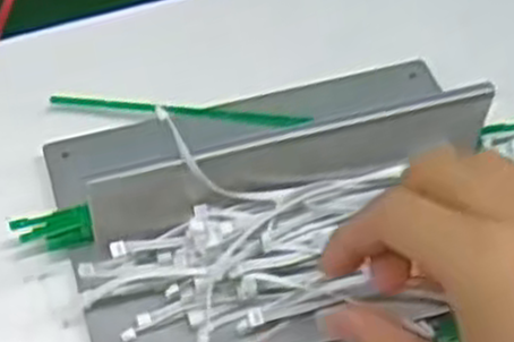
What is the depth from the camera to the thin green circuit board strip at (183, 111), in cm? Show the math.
Opposite edges: (49, 98), (309, 122)
Actual size across the line of sight ≈ 13.0 cm
Size in the image = √((309 - 49)² + (122 - 98)²) = 261 px
Focal length ≈ 880 px
Distance = focal length · actual size / size in the image = 880 · 13.0 / 261 = 43.8 cm
